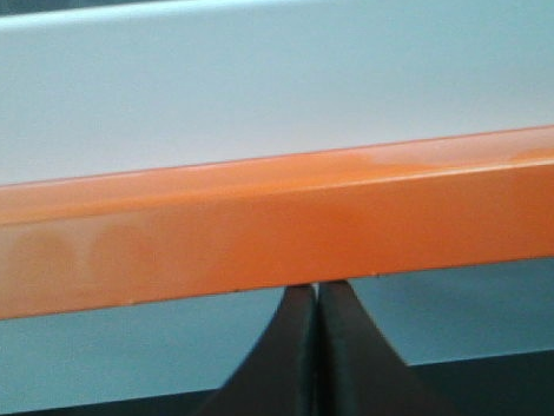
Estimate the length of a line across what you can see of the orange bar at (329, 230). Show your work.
Actual span: about 2.5 cm
Opposite edges: (322, 154), (335, 278)
Apparent span = sqrt((335 - 322)^2 + (278 - 154)^2) = 125 px
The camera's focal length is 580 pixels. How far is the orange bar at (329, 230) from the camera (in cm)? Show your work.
Depth = focal length * actual span / apparent span = 580 * 2.5 / 125 = 11.6 cm
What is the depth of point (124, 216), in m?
0.11
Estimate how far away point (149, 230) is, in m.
0.11
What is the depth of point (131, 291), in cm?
11.1
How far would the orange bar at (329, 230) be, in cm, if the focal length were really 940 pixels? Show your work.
Depth = focal length * actual span / apparent span = 940 * 2.5 / 125 = 18.8 cm
